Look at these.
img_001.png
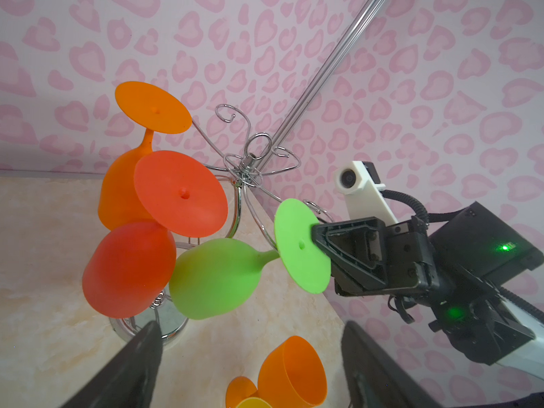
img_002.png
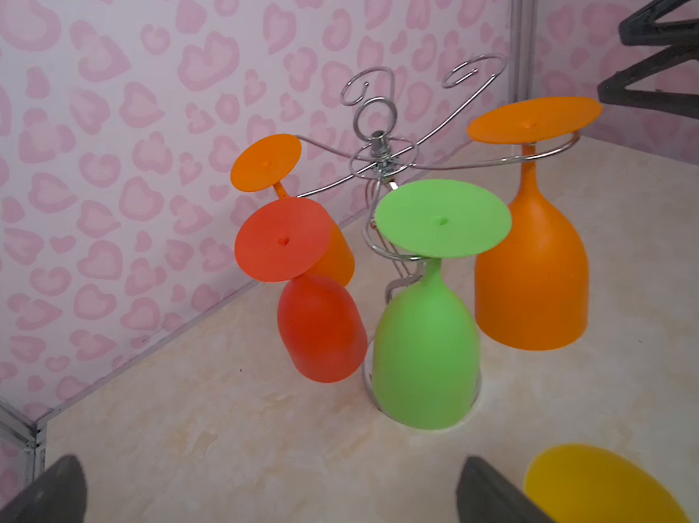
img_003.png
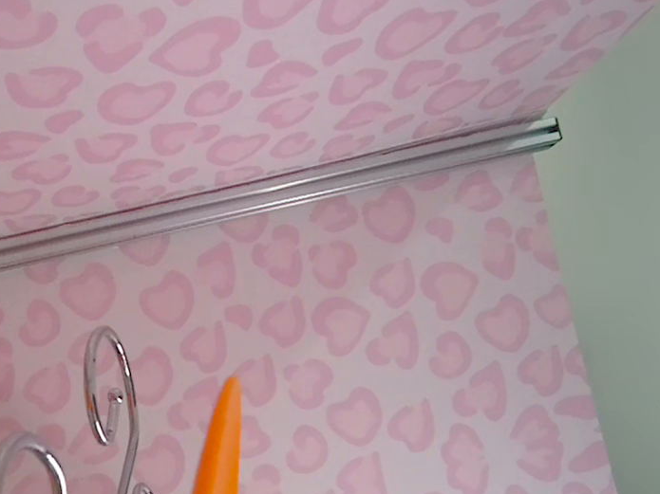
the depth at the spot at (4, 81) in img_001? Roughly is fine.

13 inches.

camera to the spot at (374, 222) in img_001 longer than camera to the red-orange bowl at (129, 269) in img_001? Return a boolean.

True

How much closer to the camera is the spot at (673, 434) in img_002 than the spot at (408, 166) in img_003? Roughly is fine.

18 inches.

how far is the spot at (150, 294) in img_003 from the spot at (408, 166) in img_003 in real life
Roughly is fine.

15 inches.

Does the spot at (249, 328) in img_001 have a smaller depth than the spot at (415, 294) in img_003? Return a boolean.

True

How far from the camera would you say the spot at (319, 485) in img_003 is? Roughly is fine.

32 inches.

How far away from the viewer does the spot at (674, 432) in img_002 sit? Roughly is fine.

19 inches.

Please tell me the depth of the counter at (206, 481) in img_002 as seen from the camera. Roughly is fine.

20 inches.

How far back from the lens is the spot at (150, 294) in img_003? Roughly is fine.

32 inches.

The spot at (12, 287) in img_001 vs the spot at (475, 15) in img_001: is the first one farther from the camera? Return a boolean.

False

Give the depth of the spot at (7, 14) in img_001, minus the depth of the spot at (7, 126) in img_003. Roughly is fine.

-10 inches.

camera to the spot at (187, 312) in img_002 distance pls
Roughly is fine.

29 inches.

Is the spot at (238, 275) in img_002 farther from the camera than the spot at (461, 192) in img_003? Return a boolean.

False

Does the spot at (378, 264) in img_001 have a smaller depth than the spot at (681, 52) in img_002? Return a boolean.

True

